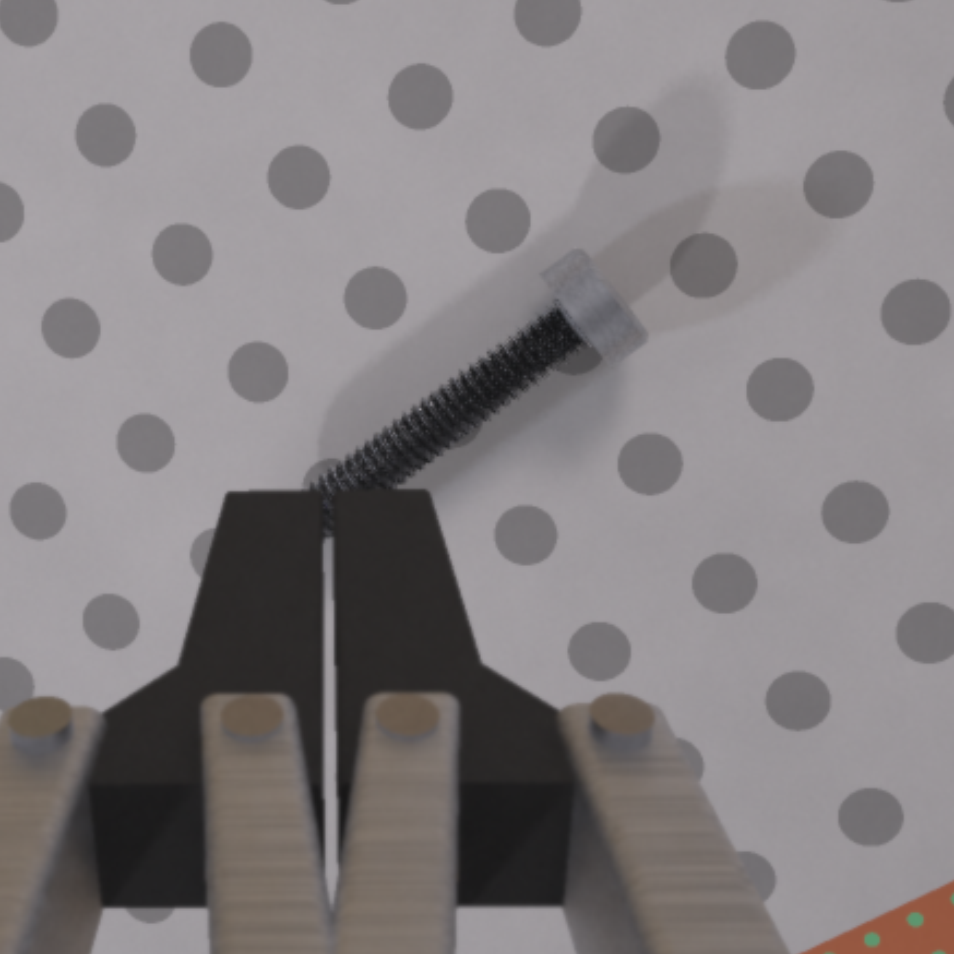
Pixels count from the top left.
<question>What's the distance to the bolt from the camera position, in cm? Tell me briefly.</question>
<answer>It's roughly 20.5 centimeters from the lens.</answer>
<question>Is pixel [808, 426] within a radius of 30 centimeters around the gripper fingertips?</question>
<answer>yes</answer>
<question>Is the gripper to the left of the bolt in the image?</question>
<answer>yes</answer>
